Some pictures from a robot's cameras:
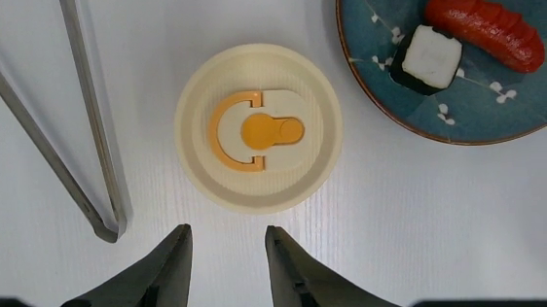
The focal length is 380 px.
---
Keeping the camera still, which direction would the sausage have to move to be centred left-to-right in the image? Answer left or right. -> left
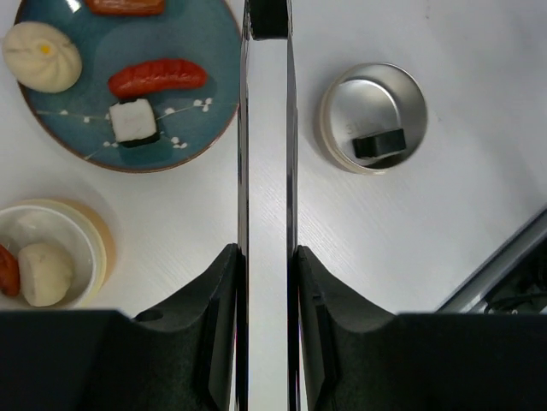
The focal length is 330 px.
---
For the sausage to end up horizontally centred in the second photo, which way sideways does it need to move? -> right
